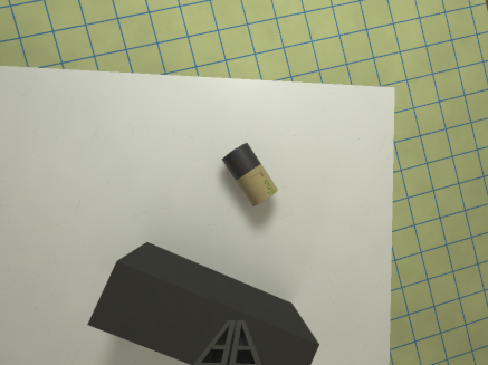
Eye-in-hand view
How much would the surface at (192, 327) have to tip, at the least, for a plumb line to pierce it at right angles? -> about 0 degrees
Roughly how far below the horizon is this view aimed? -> about 85 degrees
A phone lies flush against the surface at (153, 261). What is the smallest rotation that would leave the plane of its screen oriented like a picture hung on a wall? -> about 0 degrees
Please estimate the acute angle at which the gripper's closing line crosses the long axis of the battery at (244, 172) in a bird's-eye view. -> about 56 degrees
